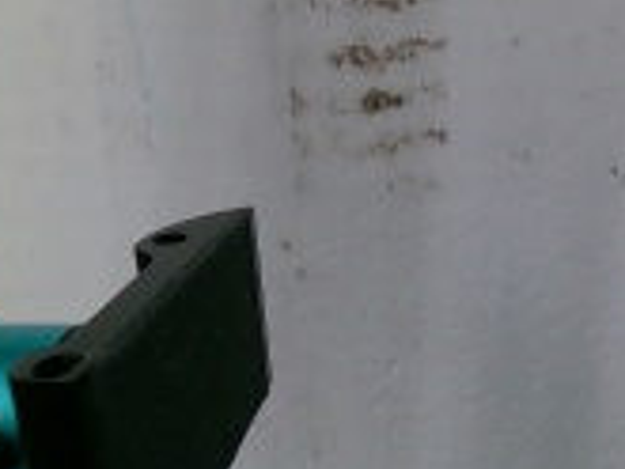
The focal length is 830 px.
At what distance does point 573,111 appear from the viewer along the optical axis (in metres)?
0.19

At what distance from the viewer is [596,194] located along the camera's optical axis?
19.3 cm

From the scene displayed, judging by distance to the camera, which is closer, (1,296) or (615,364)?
(615,364)

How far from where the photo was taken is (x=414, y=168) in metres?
0.20

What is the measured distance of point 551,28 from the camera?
18.8 centimetres

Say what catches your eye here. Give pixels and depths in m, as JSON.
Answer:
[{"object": "smudges", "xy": [376, 28], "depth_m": 0.201}]

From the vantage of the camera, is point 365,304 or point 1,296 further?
point 1,296

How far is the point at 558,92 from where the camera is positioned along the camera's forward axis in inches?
7.52

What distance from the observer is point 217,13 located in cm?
21.2

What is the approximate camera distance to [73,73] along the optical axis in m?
0.23

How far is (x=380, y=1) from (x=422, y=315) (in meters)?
0.08

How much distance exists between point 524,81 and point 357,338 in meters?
0.08

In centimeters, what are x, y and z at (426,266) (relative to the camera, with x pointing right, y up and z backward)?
(2.9, -0.8, -21.0)

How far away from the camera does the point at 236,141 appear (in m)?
0.22

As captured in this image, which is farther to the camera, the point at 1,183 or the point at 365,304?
the point at 1,183

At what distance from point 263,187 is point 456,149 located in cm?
5.1

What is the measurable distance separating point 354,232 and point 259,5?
6.0 centimetres

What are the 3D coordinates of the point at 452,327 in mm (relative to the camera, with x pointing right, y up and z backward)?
(36, -24, -211)
